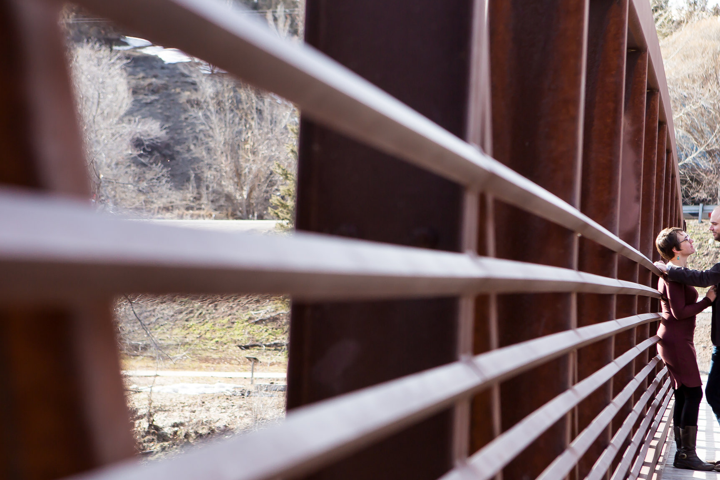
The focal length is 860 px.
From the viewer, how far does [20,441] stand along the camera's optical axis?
0.48m

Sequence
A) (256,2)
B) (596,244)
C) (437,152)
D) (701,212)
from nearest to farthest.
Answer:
(437,152) < (596,244) < (256,2) < (701,212)

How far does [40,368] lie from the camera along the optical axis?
0.47m

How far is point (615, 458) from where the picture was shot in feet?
12.2

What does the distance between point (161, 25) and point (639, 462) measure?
4.30m

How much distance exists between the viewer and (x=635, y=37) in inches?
202

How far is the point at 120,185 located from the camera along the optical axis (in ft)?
49.4

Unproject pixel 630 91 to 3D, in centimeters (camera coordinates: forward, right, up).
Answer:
(543, 172, 94)

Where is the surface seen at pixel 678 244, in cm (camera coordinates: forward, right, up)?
(607, 229, -3)

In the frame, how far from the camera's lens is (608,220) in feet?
12.0

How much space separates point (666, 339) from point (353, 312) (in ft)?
16.8

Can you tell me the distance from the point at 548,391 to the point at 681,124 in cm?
5035

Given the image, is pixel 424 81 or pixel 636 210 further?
pixel 636 210

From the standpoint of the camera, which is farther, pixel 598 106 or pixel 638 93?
pixel 638 93

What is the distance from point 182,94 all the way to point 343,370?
24.3 m

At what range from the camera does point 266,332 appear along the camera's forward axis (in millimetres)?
28471

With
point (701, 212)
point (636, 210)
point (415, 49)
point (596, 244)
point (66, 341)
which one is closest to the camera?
point (66, 341)

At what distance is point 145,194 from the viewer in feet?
52.9

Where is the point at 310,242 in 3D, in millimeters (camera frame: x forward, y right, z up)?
(653, -37, -2)

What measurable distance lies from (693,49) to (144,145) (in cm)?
3988

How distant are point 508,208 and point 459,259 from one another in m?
1.48

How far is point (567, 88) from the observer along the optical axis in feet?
8.22
